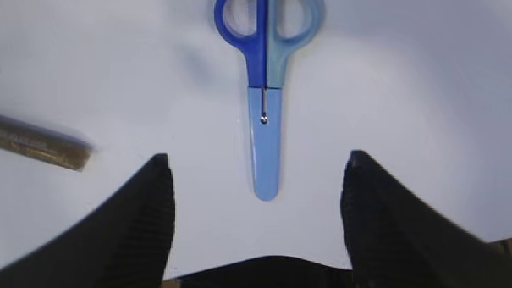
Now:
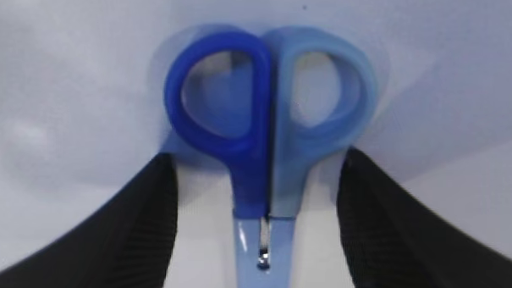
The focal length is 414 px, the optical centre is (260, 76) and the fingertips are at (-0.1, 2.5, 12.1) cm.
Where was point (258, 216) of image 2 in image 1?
[261, 87]
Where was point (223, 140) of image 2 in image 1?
[242, 37]
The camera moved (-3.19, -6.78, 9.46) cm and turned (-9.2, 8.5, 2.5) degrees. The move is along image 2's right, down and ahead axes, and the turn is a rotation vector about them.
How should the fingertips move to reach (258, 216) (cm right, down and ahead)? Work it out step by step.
In image 1: (261, 87)
Lens distortion: small
Without the rotation = (261, 87) rotated by (9.2, -8.5, -2.5) degrees = (198, 21)
Parallax in y = 21 − 216 = -195 px
Pixels from centre = 21 − 76 = -55 px
Depth = (focal length × move down − pixels from centre × move ahead) ÷ parallax = (414 × (-6.78) − (-55) × 9.46) ÷ (-195) = (-2806.92 − (-520.3)) ÷ (-195) = -2286.62 ÷ (-195) = 11.7 cm
Right of the camera = (x − centre x) × depth ÷ focal length = (258 − 260) × 11.7 ÷ 414 = -0.1 cm
Down from the camera = (y − centre y) × depth ÷ focal length = (216 − 76) × 11.7 ÷ 414 = 4.0 cm
From the fingertips = (right, down, depth) − fingertips = (-0.1, 4.0, 11.7) − (-0.1, 2.5, 12.1) = (0.0, 1.5, -0.4) cm
Is that point where the fingertips would close? maybe
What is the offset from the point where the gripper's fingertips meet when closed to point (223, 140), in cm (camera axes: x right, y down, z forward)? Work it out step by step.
In image 1: (242, 37)
Lens distortion: small
Without the rotation = (242, 37) rotated by (9.2, -8.5, -2.5) degrees = (175, -31)
Parallax in y = -31 − 140 = -171 px
Pixels from centre = -31 − 76 = -107 px
Depth = (focal length × move down − pixels from centre × move ahead) ÷ parallax = (414 × (-6.78) − (-107) × 9.46) ÷ (-171) = (-2806.92 − (-1012.22)) ÷ (-171) = -1794.7 ÷ (-171) = 10.5 cm
Right of the camera = (x − centre x) × depth ÷ focal length = (223 − 260) × 10.5 ÷ 414 = -0.9 cm
Down from the camera = (y − centre y) × depth ÷ focal length = (140 − 76) × 10.5 ÷ 414 = 1.6 cm
From the fingertips = (right, down, depth) − fingertips = (-0.9, 1.6, 10.5) − (-0.1, 2.5, 12.1) = (-0.8, -0.9, -1.6) cm
Is that point where the fingertips would close? maybe
